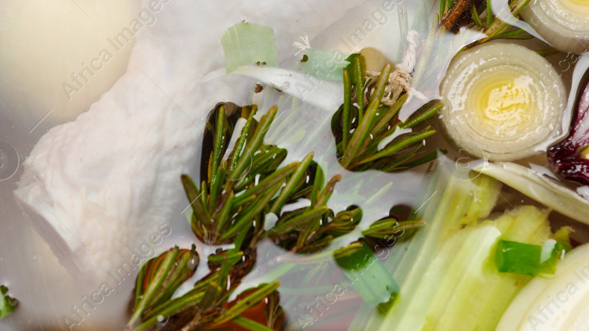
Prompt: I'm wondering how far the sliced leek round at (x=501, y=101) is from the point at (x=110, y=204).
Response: Roughly 10.0 cm

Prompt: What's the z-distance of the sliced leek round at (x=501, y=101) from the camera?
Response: Roughly 23.9 cm

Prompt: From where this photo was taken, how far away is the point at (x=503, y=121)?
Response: Roughly 23.8 cm

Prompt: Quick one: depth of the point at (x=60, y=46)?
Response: Roughly 23.6 cm

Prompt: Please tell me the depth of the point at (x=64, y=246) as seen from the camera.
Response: Roughly 23.3 cm

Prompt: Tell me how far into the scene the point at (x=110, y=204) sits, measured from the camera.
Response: Roughly 23.1 cm

